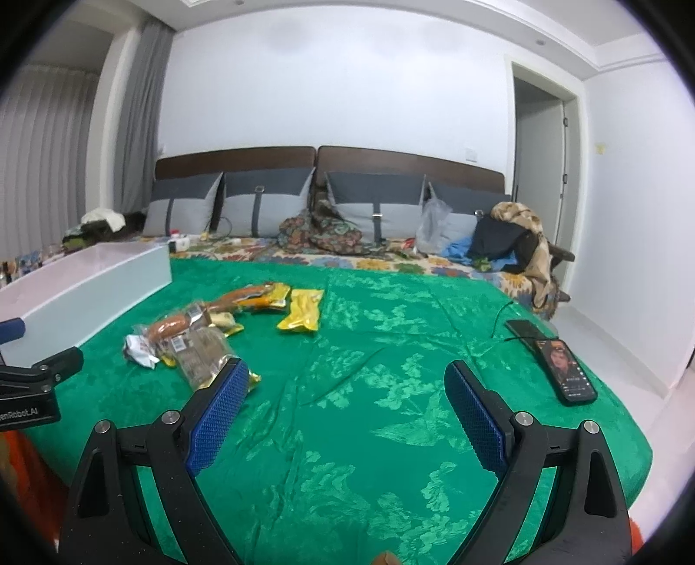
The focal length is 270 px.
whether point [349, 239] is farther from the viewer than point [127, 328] Yes.
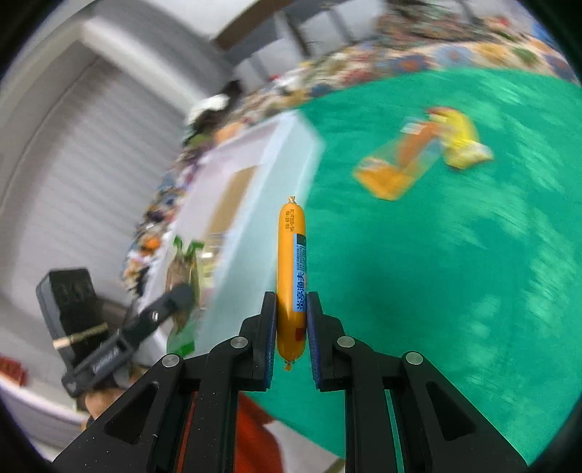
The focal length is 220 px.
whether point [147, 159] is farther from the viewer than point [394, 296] Yes.
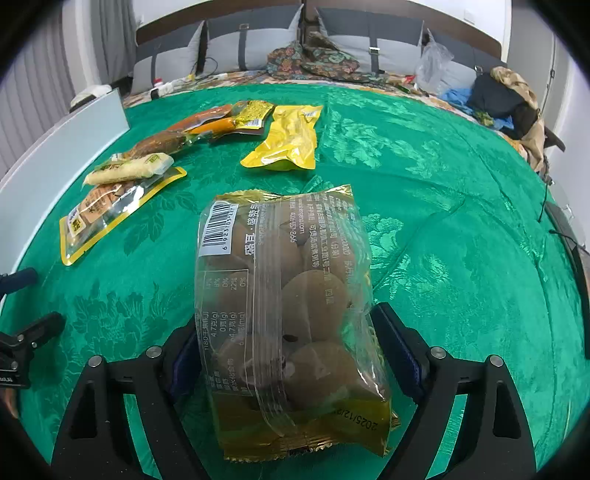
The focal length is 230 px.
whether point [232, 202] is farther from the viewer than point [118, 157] No.
